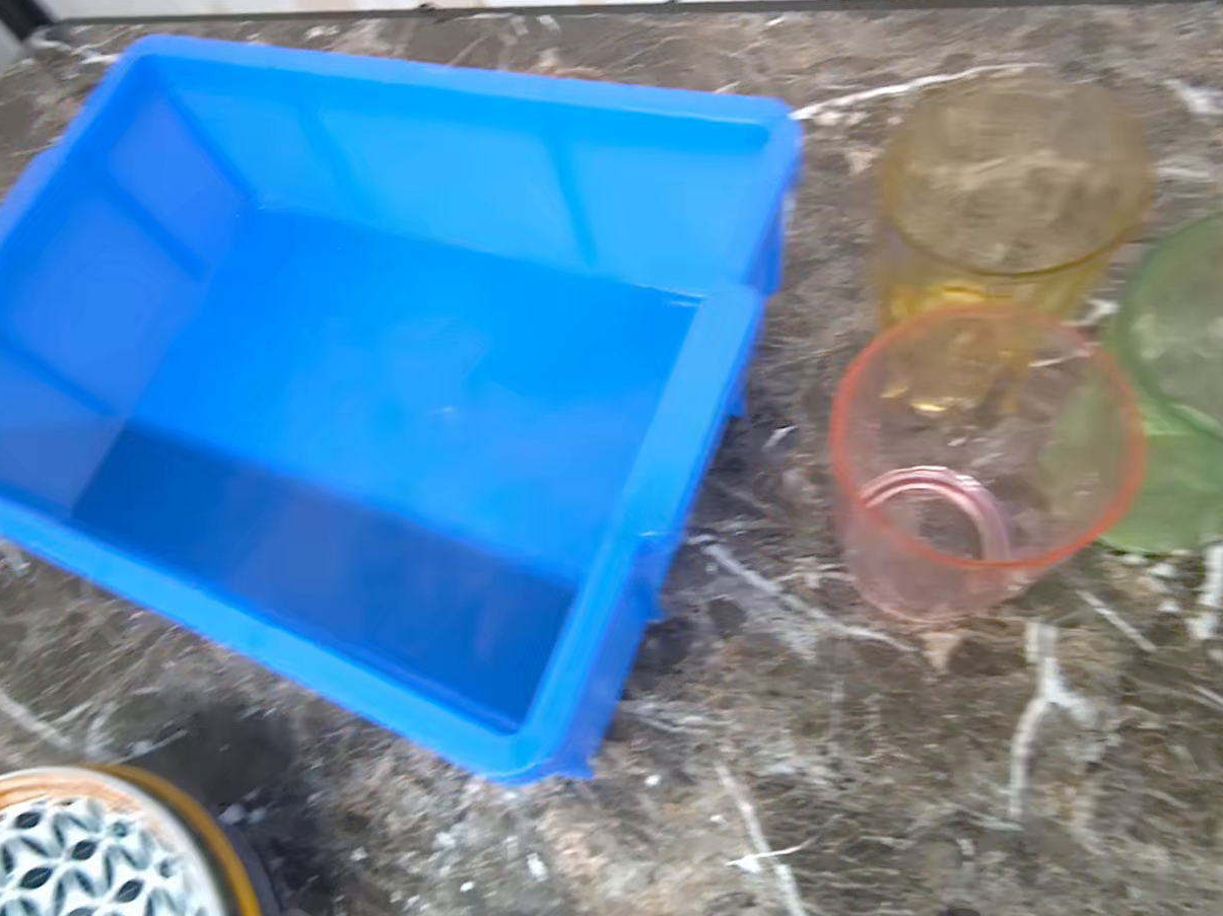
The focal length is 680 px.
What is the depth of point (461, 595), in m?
0.313
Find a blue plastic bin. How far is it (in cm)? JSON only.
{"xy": [321, 361], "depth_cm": 38.1}
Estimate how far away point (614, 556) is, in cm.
20.6
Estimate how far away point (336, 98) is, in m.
0.329
